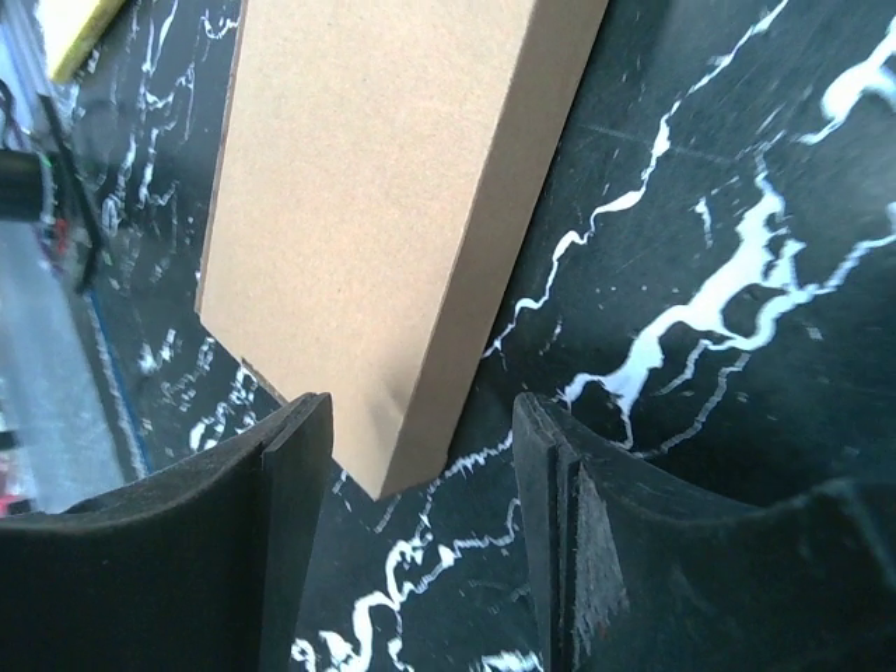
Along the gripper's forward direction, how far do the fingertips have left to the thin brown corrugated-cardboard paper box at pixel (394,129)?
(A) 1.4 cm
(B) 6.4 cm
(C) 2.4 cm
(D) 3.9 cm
(B) 6.4 cm

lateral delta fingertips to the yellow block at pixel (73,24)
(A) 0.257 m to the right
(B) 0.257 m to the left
(B) 0.257 m to the left

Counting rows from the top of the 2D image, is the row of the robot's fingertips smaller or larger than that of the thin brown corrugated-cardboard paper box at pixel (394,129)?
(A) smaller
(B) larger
(B) larger

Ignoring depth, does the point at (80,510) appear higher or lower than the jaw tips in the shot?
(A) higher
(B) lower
(B) lower

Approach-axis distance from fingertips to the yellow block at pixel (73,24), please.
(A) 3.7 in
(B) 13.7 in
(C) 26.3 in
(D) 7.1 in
(B) 13.7 in

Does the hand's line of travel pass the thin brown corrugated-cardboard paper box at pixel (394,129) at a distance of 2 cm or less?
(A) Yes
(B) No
(B) No

